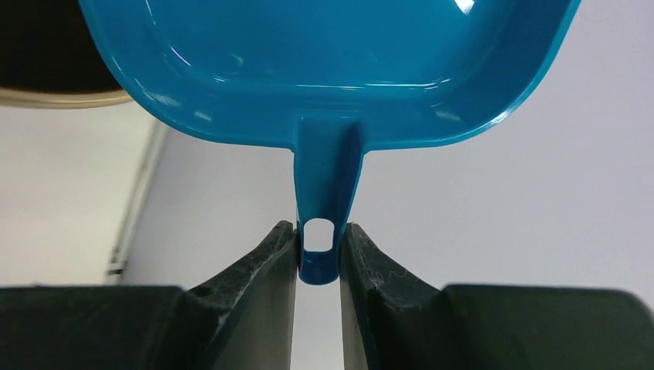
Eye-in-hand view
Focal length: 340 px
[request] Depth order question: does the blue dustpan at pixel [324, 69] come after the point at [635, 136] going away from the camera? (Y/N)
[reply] N
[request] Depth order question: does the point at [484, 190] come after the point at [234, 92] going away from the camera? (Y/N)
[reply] Y
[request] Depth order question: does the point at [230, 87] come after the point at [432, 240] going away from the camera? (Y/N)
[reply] N
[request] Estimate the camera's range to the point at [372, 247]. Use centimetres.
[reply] about 10.4 cm
